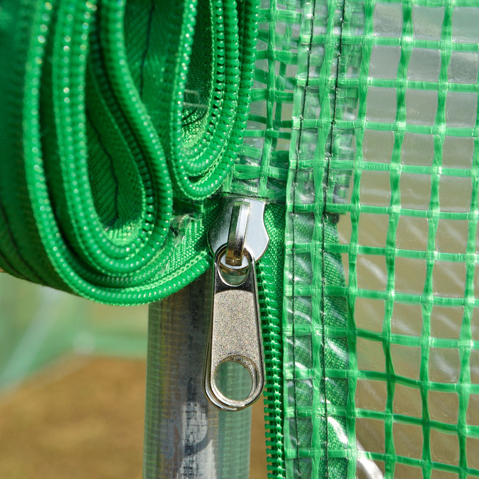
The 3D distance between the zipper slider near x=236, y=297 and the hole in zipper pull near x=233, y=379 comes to 2.2 cm.
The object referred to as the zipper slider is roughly 4.2 cm long.
